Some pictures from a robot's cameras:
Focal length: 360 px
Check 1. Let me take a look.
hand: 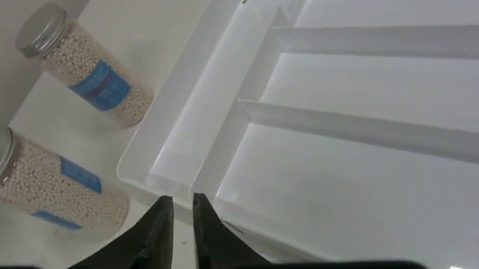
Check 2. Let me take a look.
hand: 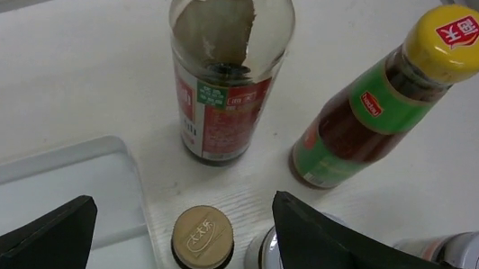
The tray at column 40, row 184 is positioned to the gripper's left.
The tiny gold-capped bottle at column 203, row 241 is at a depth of 16.2cm.
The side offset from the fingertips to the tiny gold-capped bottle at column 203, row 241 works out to 0.9cm right.
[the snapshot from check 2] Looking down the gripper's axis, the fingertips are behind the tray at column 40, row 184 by 10.5cm.
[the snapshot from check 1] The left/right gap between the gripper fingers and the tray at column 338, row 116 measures 11.0cm right.
